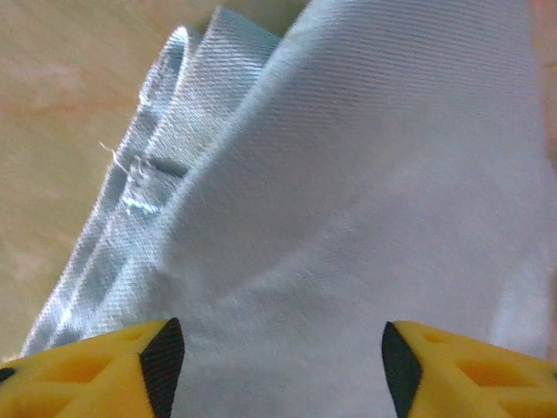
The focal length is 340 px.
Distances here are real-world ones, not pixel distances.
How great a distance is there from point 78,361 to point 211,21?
0.099 metres

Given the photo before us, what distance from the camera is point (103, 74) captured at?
0.098 m

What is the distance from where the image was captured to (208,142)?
0.110m

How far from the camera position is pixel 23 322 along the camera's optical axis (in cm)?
9.8

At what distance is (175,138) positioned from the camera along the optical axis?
0.348 ft

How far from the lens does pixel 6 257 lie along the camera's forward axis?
0.093 m

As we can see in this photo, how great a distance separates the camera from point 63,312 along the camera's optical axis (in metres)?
0.100

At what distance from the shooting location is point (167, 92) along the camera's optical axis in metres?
0.107

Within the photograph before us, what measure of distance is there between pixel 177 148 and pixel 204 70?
2.5 centimetres

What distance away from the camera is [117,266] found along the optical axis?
0.104 m

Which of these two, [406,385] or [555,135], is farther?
[555,135]

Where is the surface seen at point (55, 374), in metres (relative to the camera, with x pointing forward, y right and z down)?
(0.065, -0.043, 0.032)

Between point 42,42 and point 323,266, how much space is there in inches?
4.48

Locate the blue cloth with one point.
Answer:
(365, 174)

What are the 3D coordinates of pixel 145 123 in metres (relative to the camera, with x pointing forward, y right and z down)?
(0.106, -0.041, -0.027)

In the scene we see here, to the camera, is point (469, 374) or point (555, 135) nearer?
point (469, 374)

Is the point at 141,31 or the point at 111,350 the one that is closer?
the point at 111,350
